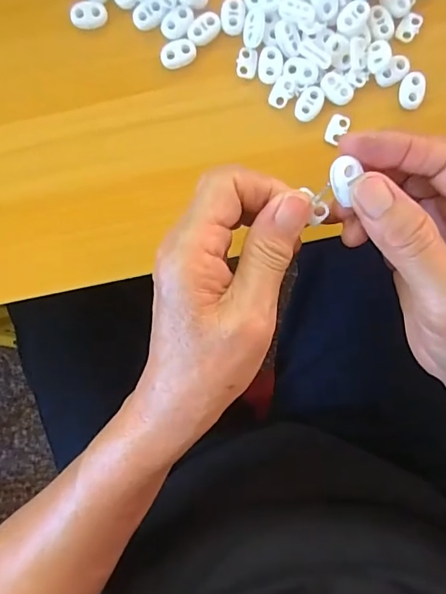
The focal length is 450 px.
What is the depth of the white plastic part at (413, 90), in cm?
29.0
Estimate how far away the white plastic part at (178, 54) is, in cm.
28.8
